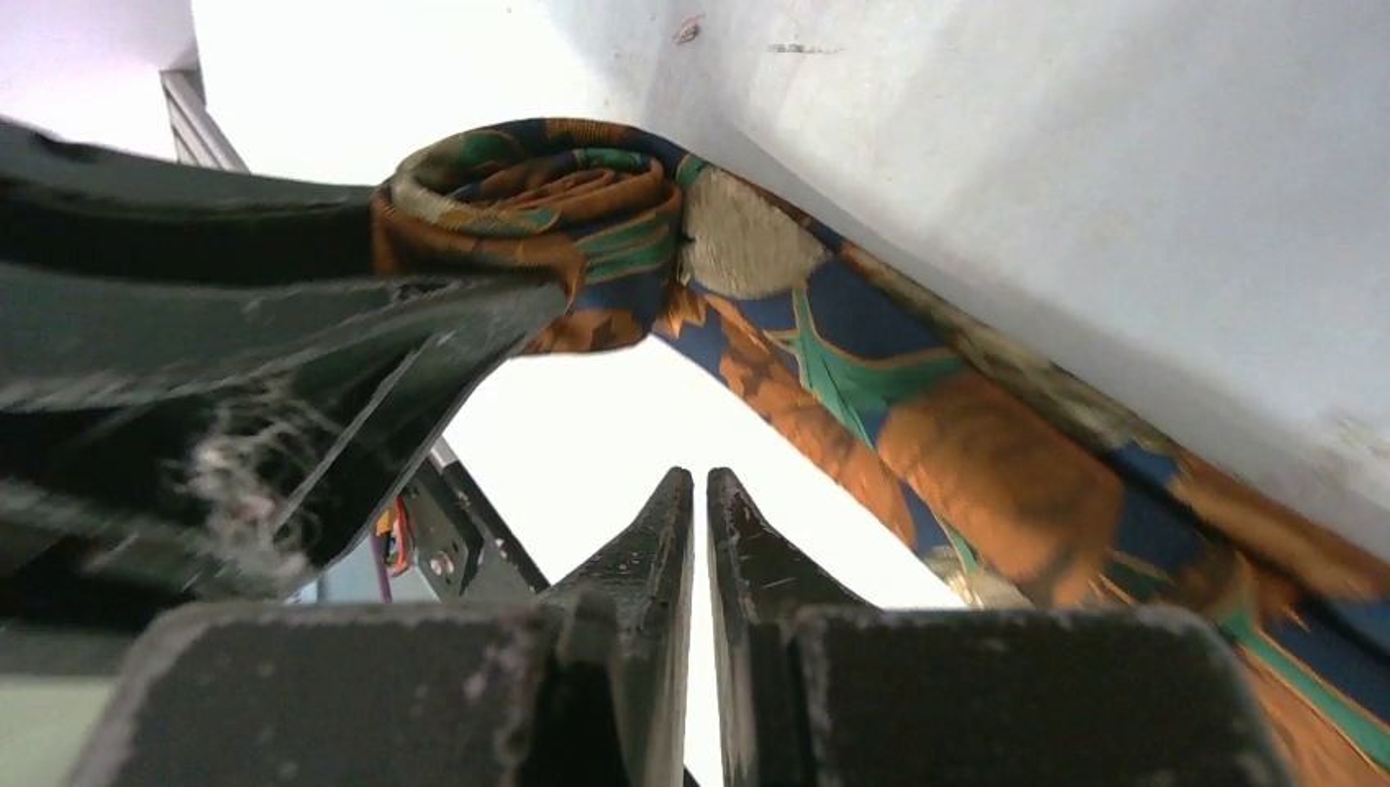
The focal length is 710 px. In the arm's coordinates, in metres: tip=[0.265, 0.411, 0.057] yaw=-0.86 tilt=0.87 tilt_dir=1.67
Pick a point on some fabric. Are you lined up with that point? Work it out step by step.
Fabric: at (1054, 507)
Going straight down, the gripper lands at: (806, 420)
Error right in the picture ≈ 0.061 m
Error up in the picture ≈ 0.006 m (measured parallel to the ground, though from here the point appears below the landing spot)
Picture right, in the arm's axes = (cos(yaw), sin(yaw)) = (cos(-0.86), sin(-0.86)) = (0.652, -0.758)
Picture up, in the arm's axes = (-sin(yaw), cos(yaw)) = (0.758, 0.652)
Move = error right × picture right + error up × picture up = 0.061 × (0.652, -0.758) + 0.006 × (0.758, 0.652) = (0.044, -0.042) m
New position = tip + move = (0.265, 0.411) + (0.044, -0.042) = (0.309, 0.369) m
Distance to move = √(0.044² + (-0.042)²) = 0.061 m
Lined up (within 0.02 m)? 0.061 ≥ 0.02, so no
